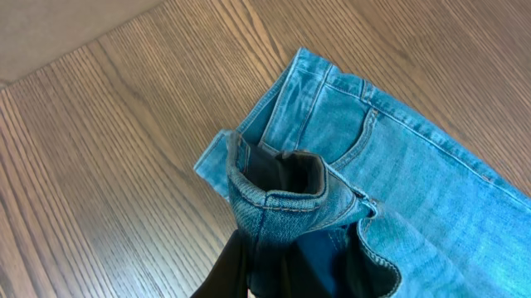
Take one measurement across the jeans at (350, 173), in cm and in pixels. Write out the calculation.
Real size ≈ 31.9 cm
Opposite edges: (197, 173), (495, 173)
Apparent size = 495 - 197 = 298 px
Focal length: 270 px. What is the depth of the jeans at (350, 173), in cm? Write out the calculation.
Depth = focal length × real size / apparent size = 270 × 31.9 / 298 = 28.9 cm
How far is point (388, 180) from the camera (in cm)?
28.1
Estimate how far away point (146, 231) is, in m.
0.28
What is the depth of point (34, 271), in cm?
27.0
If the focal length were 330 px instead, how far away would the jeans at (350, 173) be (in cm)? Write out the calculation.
Depth = focal length × real size / apparent size = 330 × 31.9 / 298 = 35.3 cm
